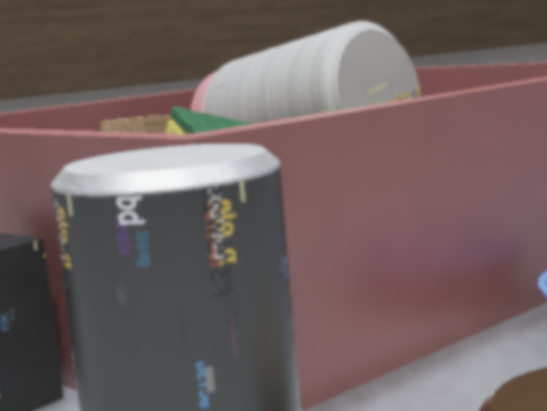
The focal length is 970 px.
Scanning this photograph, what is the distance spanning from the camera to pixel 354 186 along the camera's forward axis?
1.358 feet

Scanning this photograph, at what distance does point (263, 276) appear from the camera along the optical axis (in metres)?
0.267

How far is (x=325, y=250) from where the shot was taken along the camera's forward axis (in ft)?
1.328

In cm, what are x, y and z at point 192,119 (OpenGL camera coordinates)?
(-3.9, 4.2, -46.8)

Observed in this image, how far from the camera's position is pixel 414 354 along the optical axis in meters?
0.450

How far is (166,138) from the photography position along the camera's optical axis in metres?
0.362

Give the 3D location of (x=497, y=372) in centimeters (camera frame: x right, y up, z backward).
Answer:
(9.9, -7.4, -42.6)

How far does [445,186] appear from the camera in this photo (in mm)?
456

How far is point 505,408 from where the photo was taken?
0.299 m

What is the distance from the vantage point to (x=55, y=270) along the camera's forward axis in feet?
1.457

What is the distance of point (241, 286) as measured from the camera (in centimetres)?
26.1
